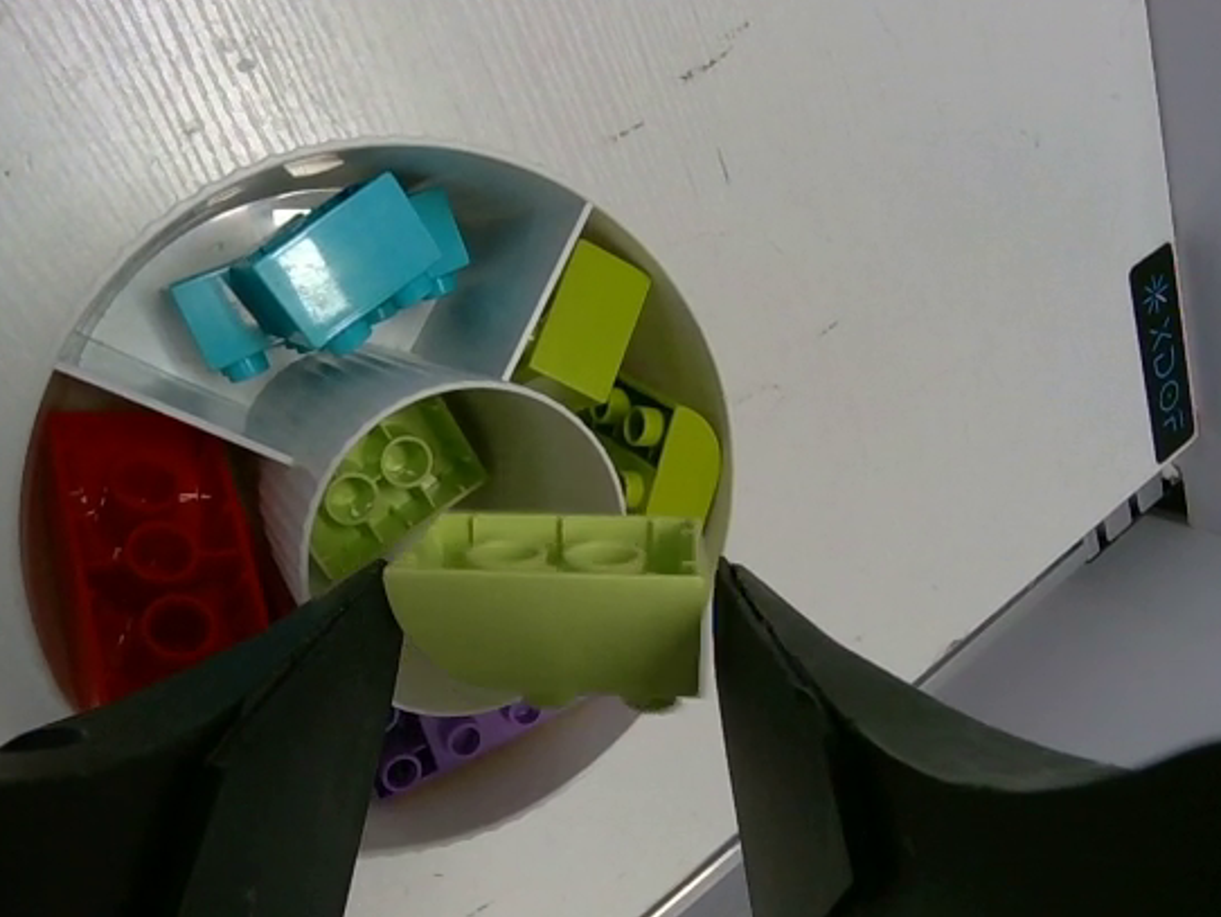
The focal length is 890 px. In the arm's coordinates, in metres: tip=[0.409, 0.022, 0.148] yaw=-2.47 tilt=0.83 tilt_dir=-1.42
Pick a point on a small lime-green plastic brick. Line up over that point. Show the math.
Small lime-green plastic brick: pixel (555, 611)
Going straight down, the gripper lands at: (555, 582)
Offset right in the picture ≈ -0.009 m
Offset up in the picture ≈ 0.002 m
Picture right, in the arm's axes = (cos(yaw), sin(yaw)) = (cos(-2.47), sin(-2.47)) = (-0.783, -0.622)
Picture up, in the arm's axes = (-sin(yaw), cos(yaw)) = (0.622, -0.783)
Move = offset right * picture right + offset up * picture up = -0.009 * (-0.783, -0.622) + 0.002 * (0.622, -0.783) = (0.008, 0.004) m
Target = tip + move = (0.409, 0.022) + (0.008, 0.004) = (0.417, 0.026) m
Distance to move = sqrt(0.008^2 + 0.004^2) = 0.009 m
Lined up before the move (within 0.02 m)? 0.009 < 0.02, so yes
